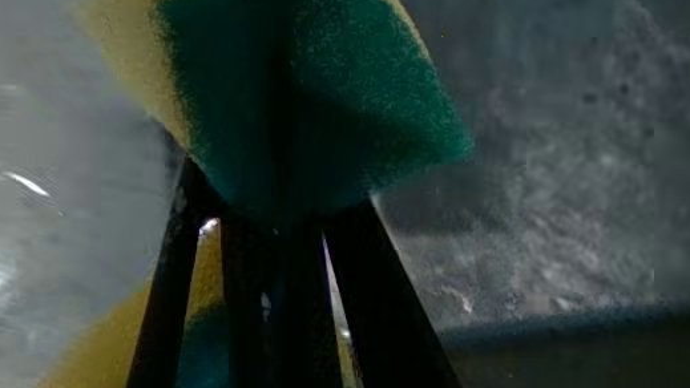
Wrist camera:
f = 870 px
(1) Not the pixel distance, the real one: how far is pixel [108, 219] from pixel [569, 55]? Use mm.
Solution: 341
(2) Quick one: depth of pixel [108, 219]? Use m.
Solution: 0.230
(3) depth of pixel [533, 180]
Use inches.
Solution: 19.4
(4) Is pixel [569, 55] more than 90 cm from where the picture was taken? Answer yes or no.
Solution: No.
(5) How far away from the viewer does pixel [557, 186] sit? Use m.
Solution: 0.497
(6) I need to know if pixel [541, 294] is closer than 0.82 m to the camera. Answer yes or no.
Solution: Yes.
